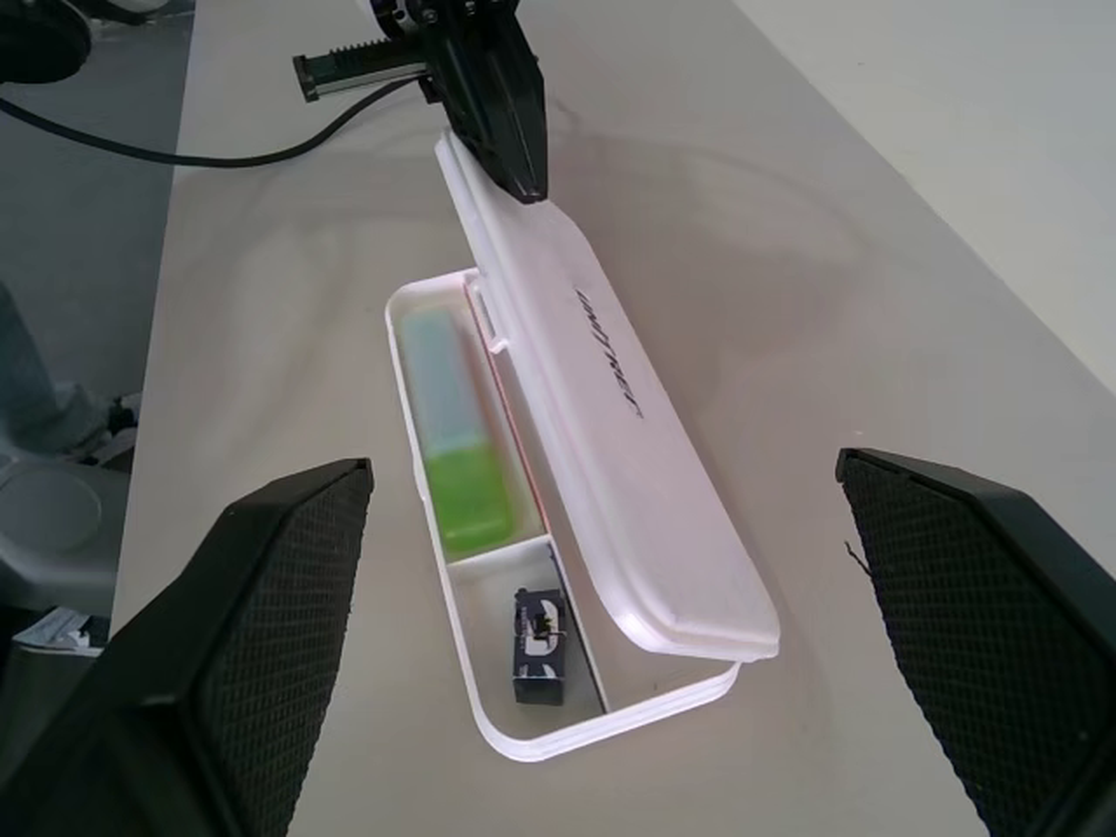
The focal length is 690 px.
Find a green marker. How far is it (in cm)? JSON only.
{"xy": [471, 501], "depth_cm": 23.6}
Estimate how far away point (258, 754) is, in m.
0.064
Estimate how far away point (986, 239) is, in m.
0.342
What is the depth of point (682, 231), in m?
0.343
